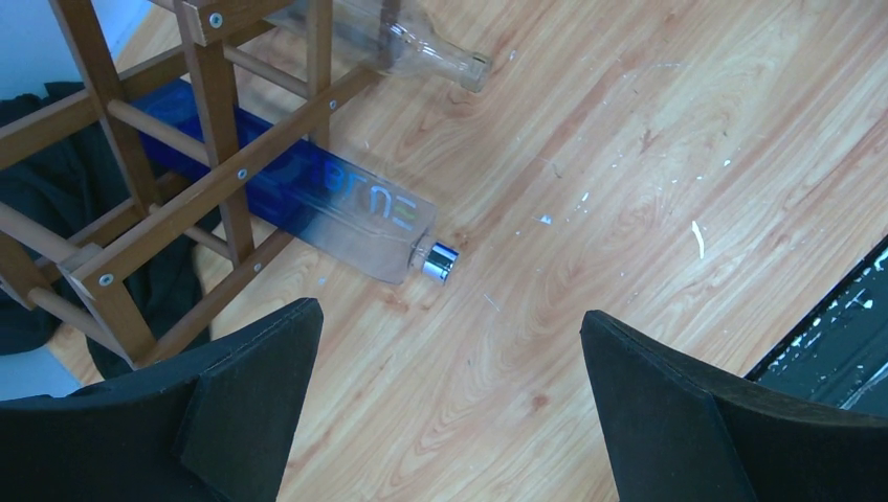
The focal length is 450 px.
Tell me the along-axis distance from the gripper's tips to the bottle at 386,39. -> 28.4 cm
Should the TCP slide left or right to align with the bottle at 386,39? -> left
